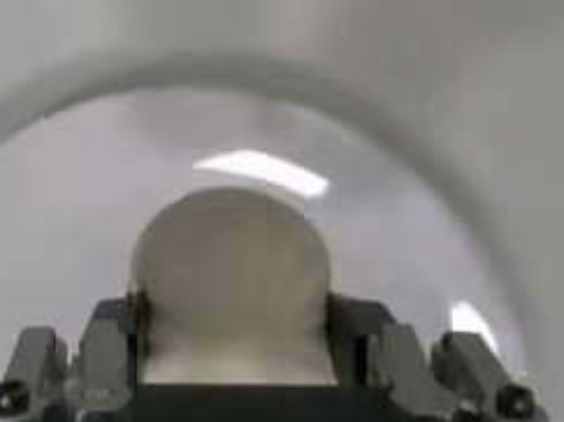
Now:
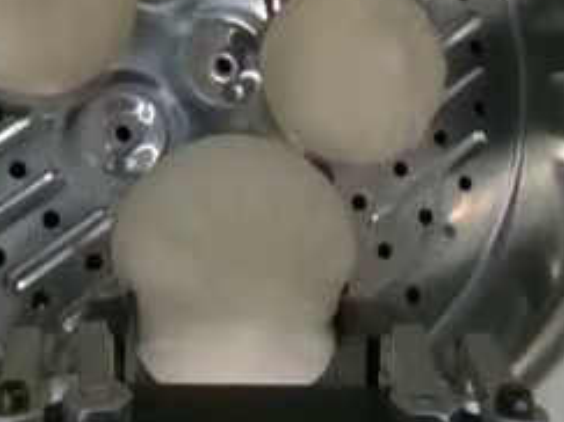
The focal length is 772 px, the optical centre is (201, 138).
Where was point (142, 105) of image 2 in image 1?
out of view
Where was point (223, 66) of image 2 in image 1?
out of view
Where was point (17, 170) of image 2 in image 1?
out of view
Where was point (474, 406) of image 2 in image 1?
on the gripper
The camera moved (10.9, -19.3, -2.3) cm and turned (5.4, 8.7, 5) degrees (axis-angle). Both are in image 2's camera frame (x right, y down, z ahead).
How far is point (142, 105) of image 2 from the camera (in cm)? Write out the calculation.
Same point in image 1: out of view, so can't triangulate
Estimated depth ≈ 31.0 cm
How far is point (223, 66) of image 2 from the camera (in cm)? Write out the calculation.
Same point in image 1: out of view, so can't triangulate
Estimated depth ≈ 32.2 cm
